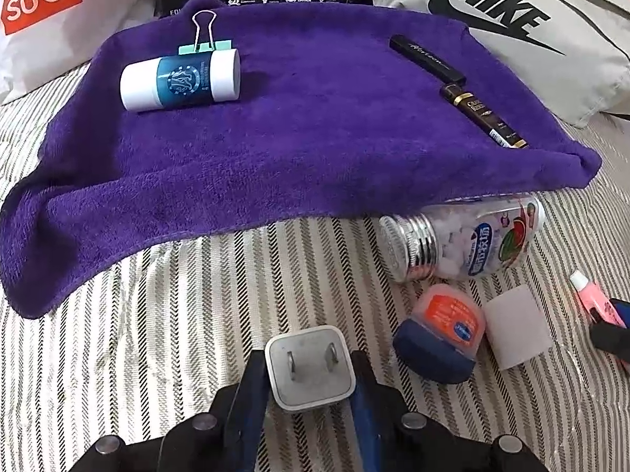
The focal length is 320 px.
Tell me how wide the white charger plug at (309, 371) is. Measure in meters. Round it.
0.03 m.
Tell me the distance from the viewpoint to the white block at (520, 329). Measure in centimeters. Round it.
11 cm.
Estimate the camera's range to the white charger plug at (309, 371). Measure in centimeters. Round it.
10 cm.
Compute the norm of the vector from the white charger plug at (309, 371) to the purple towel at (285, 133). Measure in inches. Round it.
5 in.
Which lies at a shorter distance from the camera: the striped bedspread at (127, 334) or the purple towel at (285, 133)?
The striped bedspread.
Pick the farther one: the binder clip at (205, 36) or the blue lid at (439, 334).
The binder clip.
